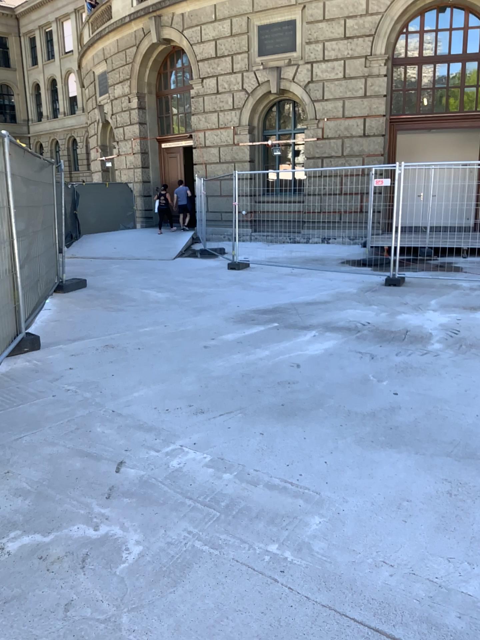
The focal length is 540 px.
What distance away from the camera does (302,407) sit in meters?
3.67

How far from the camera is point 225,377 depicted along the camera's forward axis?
4.31 meters

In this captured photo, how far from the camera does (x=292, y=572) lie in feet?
6.61

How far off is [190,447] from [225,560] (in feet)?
3.36

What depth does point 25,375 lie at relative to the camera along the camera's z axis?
438 centimetres

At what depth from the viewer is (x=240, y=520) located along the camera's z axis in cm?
235

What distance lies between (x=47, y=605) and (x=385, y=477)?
5.40 ft

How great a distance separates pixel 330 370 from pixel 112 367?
6.02ft

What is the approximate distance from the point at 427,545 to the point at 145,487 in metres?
1.31

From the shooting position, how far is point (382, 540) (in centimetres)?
221

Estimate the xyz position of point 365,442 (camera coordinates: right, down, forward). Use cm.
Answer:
(72, 72, 311)

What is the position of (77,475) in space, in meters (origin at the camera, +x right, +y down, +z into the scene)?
(-0.84, 0.80, 2.74)

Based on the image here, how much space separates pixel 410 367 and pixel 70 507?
3.01 m

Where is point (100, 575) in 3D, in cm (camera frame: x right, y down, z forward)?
(-53, 97, 202)

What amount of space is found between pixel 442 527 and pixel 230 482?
994 millimetres

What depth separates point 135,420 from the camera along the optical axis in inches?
136

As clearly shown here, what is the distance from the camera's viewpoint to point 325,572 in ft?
6.61

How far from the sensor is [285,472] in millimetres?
2771
